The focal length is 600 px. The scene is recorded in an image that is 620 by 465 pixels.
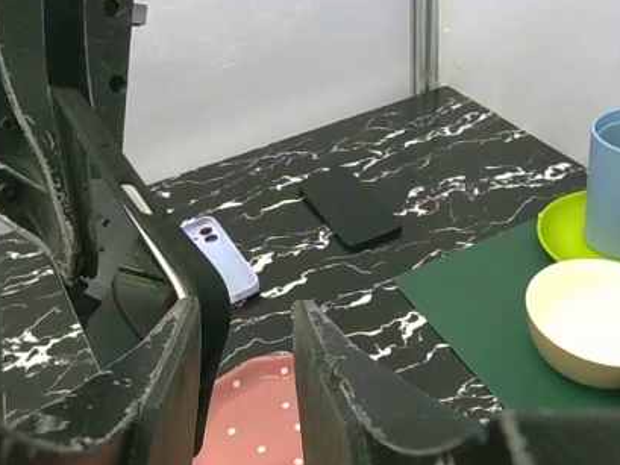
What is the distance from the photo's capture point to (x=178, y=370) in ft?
0.328

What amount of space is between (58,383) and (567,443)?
0.599 metres

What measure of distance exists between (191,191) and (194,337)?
2.248 feet

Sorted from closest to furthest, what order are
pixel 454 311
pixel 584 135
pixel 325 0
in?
1. pixel 454 311
2. pixel 584 135
3. pixel 325 0

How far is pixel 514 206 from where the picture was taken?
701 mm

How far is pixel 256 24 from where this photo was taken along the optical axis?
81.1 cm

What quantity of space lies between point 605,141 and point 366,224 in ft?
0.826

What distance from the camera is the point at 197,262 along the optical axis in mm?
160

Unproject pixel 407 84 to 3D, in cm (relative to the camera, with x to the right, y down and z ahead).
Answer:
(15.3, -23.8, 97.1)

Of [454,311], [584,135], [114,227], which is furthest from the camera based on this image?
[584,135]

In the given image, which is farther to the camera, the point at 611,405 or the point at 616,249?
the point at 616,249

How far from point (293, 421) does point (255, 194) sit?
35.2 centimetres

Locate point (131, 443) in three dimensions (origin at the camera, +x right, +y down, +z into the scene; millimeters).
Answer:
(-20, 24, 66)

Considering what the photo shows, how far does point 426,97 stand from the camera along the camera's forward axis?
927mm

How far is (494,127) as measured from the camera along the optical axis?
838 millimetres

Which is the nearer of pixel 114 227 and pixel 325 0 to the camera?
pixel 114 227

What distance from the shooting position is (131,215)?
0.172 meters

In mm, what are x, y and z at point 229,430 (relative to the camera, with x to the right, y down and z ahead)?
(-68, 166, 491)

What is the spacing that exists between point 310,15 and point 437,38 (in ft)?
0.694

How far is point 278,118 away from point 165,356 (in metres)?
0.826

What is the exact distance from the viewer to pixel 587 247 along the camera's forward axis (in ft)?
2.068

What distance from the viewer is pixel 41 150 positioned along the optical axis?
0.218 m

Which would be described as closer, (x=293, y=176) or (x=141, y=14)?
(x=141, y=14)
